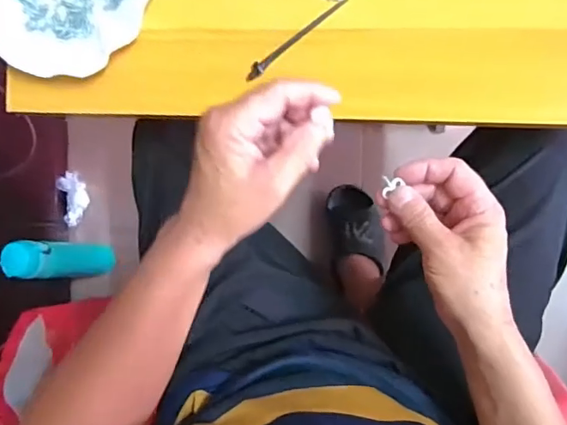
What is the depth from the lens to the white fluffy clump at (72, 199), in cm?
99.2
